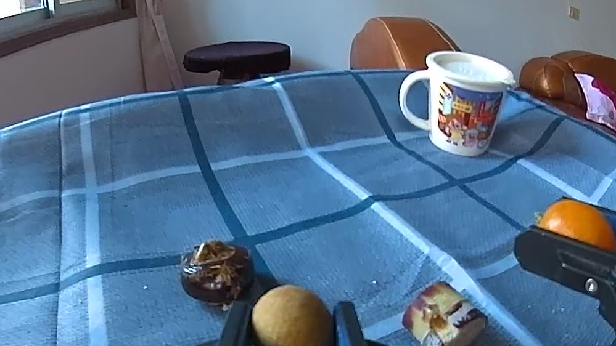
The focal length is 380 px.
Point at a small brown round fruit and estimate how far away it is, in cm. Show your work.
Location: (293, 325)
Opposite edges: (255, 336), (332, 327)
Span in pixels = √((332 - 255)² + (336 - 327)²) = 78 px
Actual span ≈ 2.3 cm
Depth = focal length · actual span / span in pixels = 380 · 2.3 / 78 = 11.2 cm
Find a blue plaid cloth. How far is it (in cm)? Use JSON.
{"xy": [57, 225], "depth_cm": 25.7}
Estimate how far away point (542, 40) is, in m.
2.001
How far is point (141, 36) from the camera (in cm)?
200.5
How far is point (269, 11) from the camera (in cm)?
215.5
